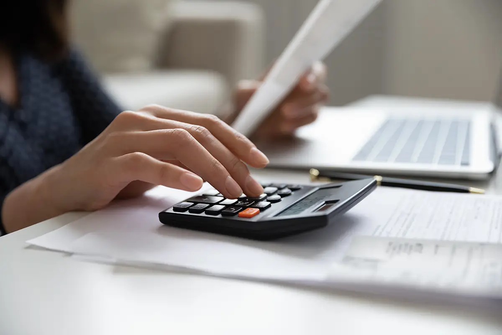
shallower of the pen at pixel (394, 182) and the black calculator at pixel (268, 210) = black calculator
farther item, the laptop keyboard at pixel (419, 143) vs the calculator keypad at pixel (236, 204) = laptop keyboard
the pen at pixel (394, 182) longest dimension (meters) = 0.131
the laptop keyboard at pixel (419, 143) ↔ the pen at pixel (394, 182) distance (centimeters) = 14.7
